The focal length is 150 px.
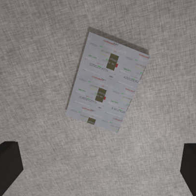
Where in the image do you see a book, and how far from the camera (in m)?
(106, 82), 0.295 m

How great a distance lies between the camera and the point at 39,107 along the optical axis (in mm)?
346

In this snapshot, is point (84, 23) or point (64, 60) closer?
point (84, 23)

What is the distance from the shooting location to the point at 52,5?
0.28 metres

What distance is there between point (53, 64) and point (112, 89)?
12.9 cm

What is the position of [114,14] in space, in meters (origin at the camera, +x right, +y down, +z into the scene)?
(0.030, -0.151, 0.268)

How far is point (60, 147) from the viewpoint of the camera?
373 mm

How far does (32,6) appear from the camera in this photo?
28.4 centimetres

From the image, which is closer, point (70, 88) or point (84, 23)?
point (84, 23)

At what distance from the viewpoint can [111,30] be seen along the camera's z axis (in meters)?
0.28

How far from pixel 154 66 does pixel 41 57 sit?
226mm

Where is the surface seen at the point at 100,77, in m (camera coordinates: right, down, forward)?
(0.005, -0.041, 0.293)

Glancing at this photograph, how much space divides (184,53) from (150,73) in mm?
72

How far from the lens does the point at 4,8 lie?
29.1 cm

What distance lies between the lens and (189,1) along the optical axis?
24.4cm

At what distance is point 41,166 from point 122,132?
230 mm

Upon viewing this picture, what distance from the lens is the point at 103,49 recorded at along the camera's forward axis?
27.6 centimetres
